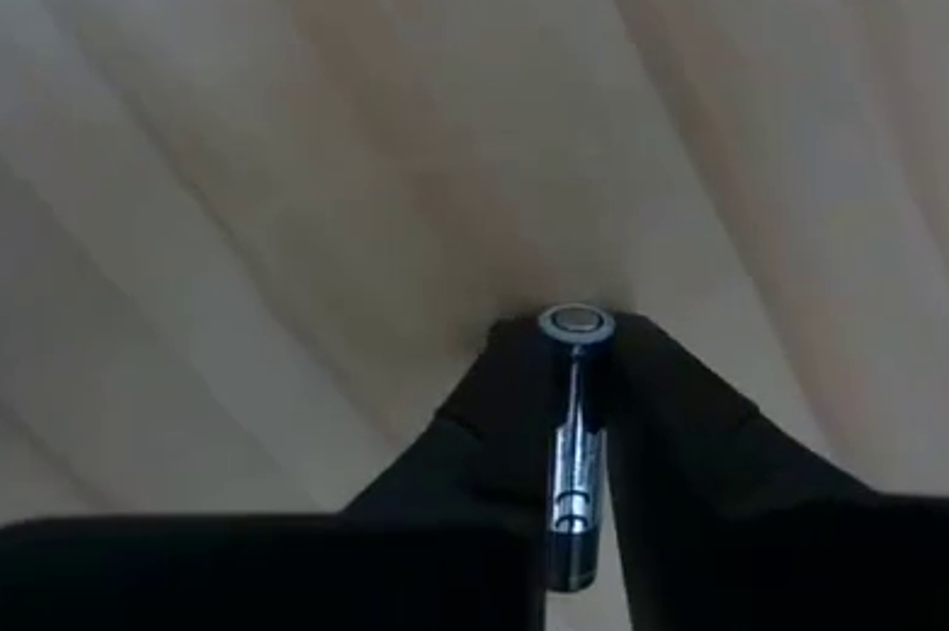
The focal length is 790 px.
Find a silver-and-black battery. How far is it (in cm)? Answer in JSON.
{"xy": [581, 326], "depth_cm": 9.7}
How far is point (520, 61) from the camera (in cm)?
8.8
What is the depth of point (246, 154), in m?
0.087
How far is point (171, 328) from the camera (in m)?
0.093
